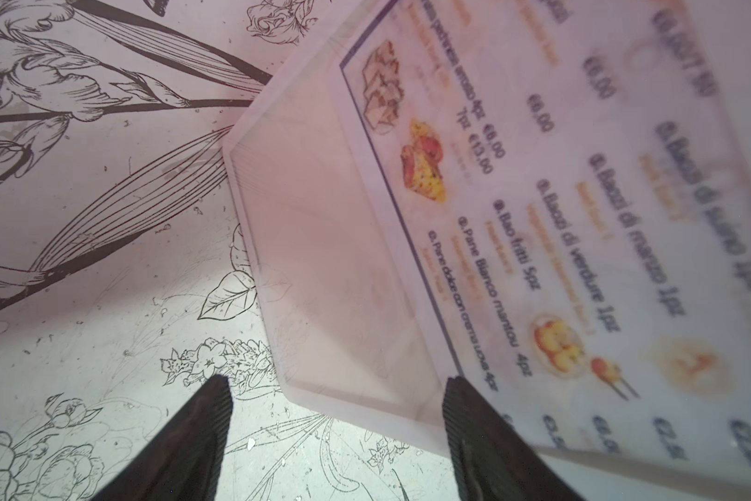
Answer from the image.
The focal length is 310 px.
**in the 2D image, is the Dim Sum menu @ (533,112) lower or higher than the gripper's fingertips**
higher

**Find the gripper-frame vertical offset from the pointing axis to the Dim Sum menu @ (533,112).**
up: 7.4cm

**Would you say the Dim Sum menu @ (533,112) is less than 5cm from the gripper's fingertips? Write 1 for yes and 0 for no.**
0

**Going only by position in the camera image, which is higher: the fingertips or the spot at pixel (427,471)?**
the fingertips

